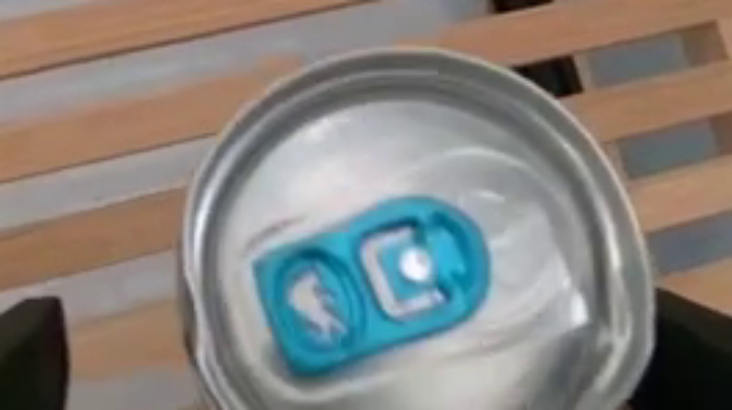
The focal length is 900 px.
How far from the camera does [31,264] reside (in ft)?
0.721

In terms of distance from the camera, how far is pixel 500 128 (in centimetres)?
10.0

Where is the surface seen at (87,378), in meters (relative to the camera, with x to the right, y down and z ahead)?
(-0.069, 0.043, 0.219)

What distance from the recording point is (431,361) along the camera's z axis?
95 mm

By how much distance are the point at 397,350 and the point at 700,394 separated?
3.0 centimetres

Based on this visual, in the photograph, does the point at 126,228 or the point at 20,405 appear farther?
the point at 126,228

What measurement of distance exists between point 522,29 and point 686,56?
5.5 cm

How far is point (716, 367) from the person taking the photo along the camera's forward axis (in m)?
0.093

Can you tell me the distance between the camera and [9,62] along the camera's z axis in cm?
22.7

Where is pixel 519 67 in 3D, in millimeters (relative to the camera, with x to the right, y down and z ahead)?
(42, -39, 260)

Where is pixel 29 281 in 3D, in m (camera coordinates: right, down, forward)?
(-0.085, 0.019, 0.219)

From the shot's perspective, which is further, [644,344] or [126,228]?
[126,228]

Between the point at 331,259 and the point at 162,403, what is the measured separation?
0.148m

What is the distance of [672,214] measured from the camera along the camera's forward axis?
0.857 feet

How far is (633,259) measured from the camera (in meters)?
0.098

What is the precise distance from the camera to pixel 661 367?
0.100m

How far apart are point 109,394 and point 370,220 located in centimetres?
15.0

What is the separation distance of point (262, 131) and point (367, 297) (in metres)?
0.021

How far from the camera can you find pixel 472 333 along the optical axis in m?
0.096

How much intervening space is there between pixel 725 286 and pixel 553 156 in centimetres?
18.1
